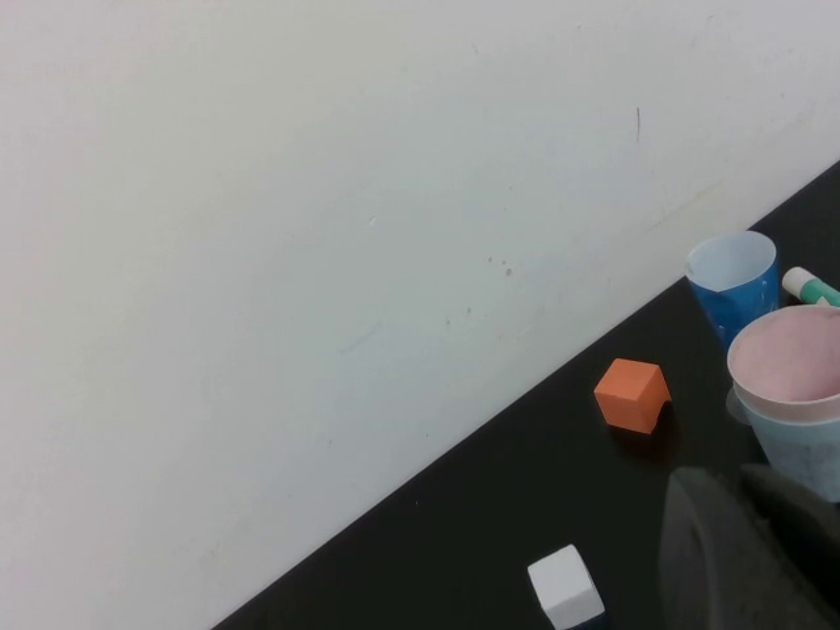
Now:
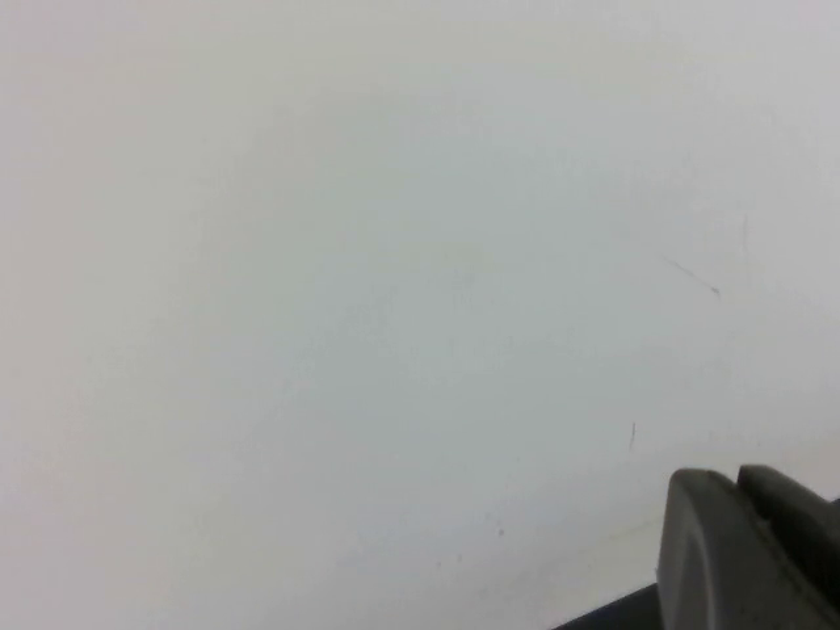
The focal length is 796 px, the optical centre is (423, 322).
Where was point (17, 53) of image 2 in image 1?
out of view
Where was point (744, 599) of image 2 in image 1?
on the gripper
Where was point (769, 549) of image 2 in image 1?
on the gripper
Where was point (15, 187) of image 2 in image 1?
out of view
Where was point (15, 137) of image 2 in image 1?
out of view
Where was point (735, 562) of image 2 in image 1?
on the gripper
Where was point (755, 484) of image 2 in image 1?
on the gripper
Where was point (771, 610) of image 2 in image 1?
on the gripper
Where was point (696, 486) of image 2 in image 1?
on the gripper
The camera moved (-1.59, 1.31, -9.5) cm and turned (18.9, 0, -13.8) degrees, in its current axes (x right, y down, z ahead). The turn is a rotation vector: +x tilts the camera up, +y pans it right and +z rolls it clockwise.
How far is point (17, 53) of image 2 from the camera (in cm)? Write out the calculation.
Same point in image 1: out of view, so can't triangulate
Depth by eye ≈ 40.6 cm
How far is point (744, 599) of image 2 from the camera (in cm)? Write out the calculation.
Same point in image 1: it moves with the camera, so can't triangulate
Depth by eye ≈ 8.0 cm
